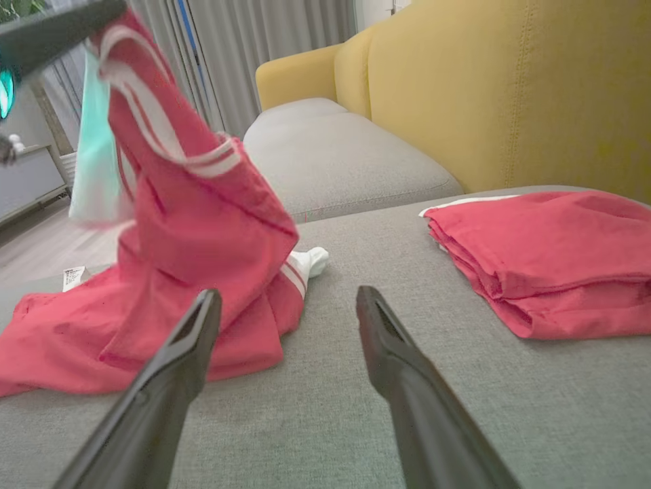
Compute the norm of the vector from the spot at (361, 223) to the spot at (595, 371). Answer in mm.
272 mm.

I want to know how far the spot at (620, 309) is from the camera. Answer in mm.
218 mm.

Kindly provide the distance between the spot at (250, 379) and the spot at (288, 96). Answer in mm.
2763 mm.

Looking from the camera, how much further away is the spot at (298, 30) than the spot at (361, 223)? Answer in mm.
2864 mm.

